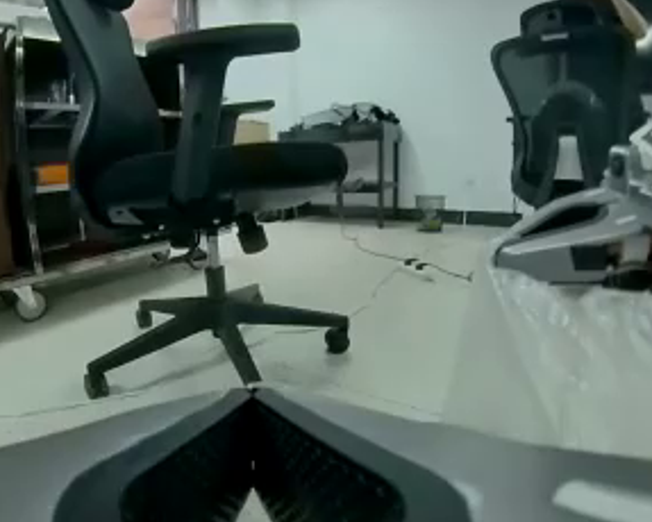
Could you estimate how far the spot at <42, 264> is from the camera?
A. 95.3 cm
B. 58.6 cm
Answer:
A
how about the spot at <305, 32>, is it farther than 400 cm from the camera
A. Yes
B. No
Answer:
B
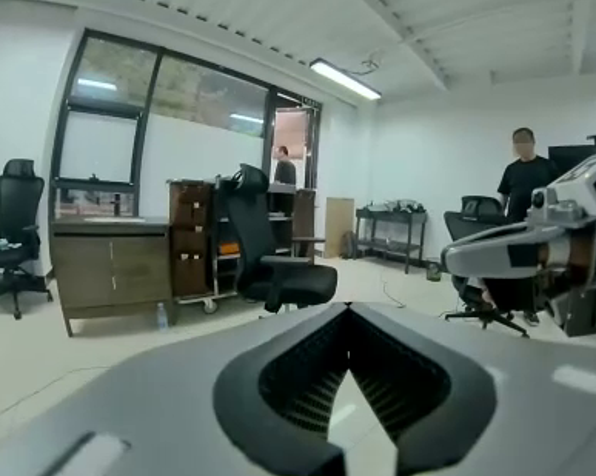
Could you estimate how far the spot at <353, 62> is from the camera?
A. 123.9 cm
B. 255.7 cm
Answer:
B
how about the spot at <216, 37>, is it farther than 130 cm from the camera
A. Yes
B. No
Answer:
A
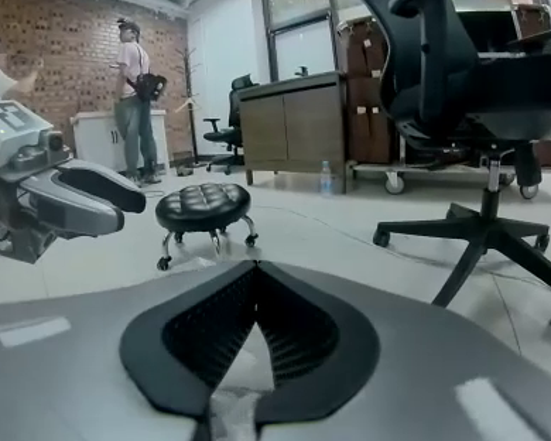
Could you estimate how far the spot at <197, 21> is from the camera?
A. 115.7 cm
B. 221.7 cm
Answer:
B
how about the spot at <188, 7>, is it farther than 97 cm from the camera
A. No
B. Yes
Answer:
B
